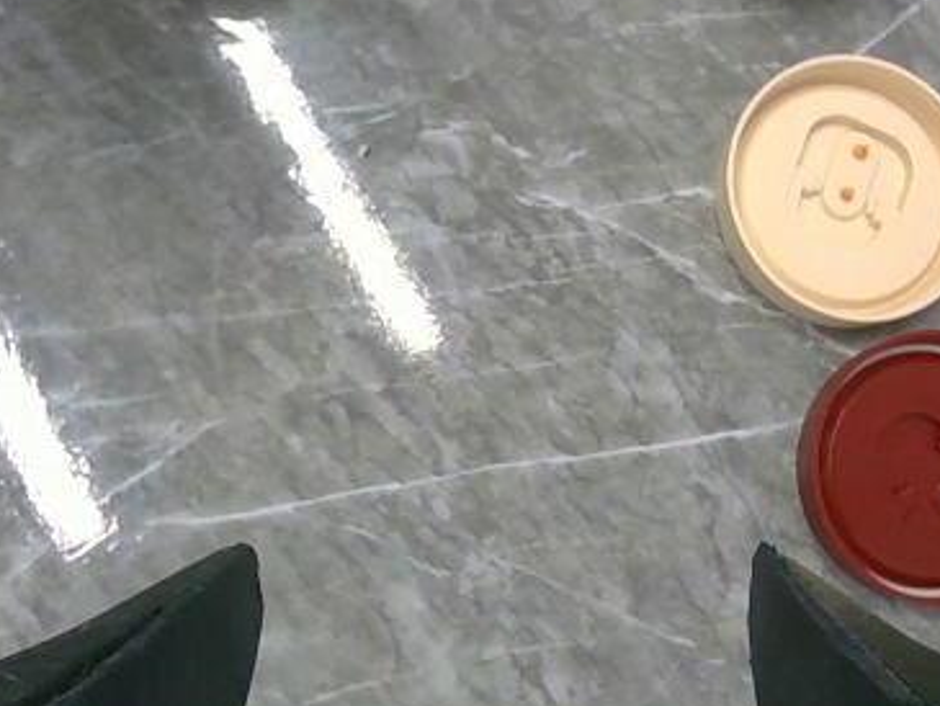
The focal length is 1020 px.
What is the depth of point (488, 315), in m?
0.422
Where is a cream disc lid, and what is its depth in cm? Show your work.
Location: (851, 194)
Opposite edges: (852, 57), (852, 325)
Size in the image = 325 - 57 = 268 px
Real size ≈ 11.9 cm
Depth = focal length × real size / size in the image = 1020 × 11.9 / 268 = 45.3 cm
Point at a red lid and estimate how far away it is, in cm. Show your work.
Location: (936, 454)
Opposite edges: (933, 333), (933, 601)
Size in the image = 601 - 333 = 268 px
Real size ≈ 11.5 cm
Depth = focal length × real size / size in the image = 1020 × 11.5 / 268 = 43.8 cm
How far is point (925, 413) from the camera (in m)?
0.437
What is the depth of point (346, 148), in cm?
41.9
